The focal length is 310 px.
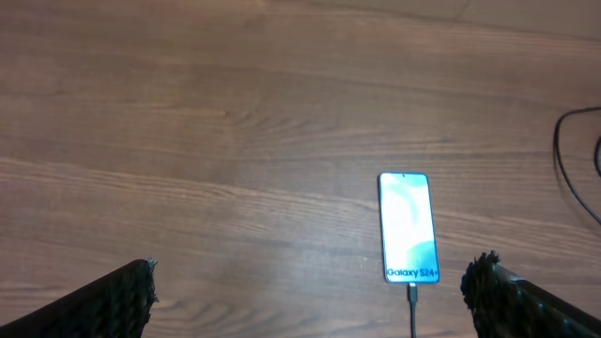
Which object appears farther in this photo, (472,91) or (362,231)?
(472,91)

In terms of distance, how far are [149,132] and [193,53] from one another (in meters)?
0.163

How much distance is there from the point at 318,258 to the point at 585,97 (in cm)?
56.8

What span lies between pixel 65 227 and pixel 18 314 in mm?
113

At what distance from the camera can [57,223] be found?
1.393 feet

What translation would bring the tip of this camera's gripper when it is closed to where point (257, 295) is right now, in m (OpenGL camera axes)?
(-0.058, -0.134, -0.313)

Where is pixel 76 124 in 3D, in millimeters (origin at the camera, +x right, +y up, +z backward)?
(-355, 72, -476)

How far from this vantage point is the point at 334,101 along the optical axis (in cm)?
51.6

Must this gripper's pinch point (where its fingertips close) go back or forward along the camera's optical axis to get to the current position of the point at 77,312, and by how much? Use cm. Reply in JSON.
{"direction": "back", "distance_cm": 3.1}

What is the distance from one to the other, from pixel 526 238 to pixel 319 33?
48.3cm

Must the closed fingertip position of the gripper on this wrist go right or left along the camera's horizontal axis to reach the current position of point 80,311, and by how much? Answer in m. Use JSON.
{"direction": "left", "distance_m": 0.047}

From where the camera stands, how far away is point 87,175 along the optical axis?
0.450 m

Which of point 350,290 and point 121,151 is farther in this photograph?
point 121,151

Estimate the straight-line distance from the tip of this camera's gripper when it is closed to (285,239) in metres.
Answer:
0.347

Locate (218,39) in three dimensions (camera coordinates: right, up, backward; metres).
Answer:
(-0.149, 0.234, -0.546)

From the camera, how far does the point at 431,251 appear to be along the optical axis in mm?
435

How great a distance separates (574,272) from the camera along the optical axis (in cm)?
44.2

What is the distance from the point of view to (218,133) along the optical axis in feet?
1.588

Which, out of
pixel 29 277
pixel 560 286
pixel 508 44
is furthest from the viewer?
pixel 508 44

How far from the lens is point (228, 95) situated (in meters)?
0.509

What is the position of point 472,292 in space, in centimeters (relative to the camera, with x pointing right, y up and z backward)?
(5.2, -3.7, -9.1)

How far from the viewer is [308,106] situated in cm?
51.0

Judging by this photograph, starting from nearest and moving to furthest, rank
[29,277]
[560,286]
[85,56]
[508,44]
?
[29,277] → [560,286] → [85,56] → [508,44]

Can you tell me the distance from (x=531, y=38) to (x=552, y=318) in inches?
28.34

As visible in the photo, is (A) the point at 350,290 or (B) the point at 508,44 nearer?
(A) the point at 350,290

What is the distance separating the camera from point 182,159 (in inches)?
18.37

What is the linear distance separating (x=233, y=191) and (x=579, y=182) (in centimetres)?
55.5
